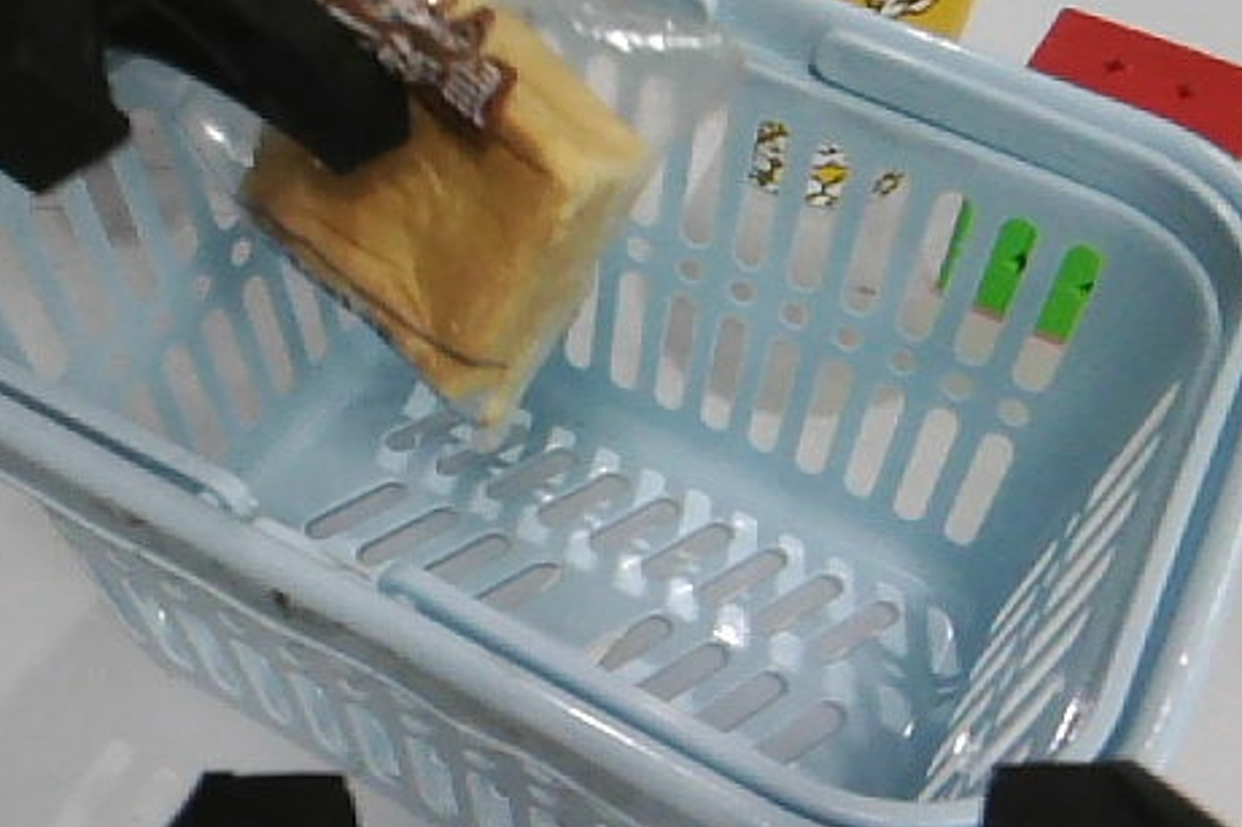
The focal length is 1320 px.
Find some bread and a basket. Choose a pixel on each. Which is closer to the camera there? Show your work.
Bread: pixel (467, 235), depth ~ 30.3 cm
Basket: pixel (860, 513), depth ~ 46.8 cm
Comparison: 30.3 < 46.8
Answer: bread
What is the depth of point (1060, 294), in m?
0.381
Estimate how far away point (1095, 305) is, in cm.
36.7
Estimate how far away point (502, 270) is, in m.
0.302
